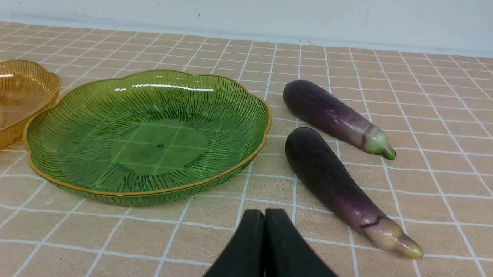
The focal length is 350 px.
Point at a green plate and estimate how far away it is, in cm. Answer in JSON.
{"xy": [231, 115], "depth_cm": 43.2}
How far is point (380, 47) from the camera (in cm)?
70.9
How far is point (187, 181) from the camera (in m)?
0.348
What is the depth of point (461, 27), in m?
0.667
